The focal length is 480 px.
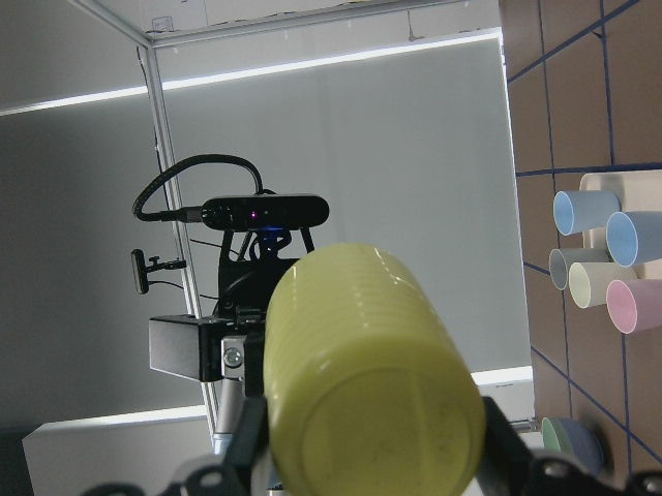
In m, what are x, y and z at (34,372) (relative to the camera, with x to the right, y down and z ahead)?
(-1.522, 0.636, 2.442)

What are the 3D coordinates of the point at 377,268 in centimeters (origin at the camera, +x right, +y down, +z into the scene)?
(1.5, 0.7, 16.9)

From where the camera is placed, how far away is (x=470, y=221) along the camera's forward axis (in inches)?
86.14

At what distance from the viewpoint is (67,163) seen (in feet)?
7.434

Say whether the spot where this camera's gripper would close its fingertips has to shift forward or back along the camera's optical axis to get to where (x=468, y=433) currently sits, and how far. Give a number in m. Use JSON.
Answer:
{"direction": "back", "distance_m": 0.033}

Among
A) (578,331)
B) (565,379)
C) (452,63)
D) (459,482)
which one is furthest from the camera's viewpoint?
(452,63)

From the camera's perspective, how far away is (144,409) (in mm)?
2409

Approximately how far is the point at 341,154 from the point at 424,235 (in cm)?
52.9

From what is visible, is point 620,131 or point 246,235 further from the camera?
point 620,131

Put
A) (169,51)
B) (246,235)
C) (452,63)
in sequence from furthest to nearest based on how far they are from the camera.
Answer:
(452,63) > (169,51) > (246,235)

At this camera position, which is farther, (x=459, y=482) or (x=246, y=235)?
(x=246, y=235)

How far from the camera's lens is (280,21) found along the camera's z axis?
126.8cm

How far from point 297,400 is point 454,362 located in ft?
0.138

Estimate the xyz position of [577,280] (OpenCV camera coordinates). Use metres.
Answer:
(0.409, 0.055, 0.805)

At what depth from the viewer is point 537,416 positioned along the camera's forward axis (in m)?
1.354

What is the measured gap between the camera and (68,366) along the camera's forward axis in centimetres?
241.9

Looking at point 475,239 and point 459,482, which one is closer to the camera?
point 459,482

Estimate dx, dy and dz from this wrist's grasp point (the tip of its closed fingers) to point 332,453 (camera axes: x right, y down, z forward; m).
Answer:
(-0.012, -0.004, -0.034)

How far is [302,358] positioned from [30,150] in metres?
2.621

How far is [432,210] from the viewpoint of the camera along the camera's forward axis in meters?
2.193

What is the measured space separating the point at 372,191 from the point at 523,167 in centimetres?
104.0

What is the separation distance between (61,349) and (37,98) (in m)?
1.222

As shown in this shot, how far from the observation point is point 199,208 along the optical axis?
0.344 meters

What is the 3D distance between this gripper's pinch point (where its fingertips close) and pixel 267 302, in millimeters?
156

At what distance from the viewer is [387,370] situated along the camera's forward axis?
0.121 m

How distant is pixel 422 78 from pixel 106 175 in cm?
151.9

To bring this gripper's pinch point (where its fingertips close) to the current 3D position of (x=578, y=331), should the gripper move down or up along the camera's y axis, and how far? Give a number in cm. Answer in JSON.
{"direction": "down", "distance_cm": 11.8}
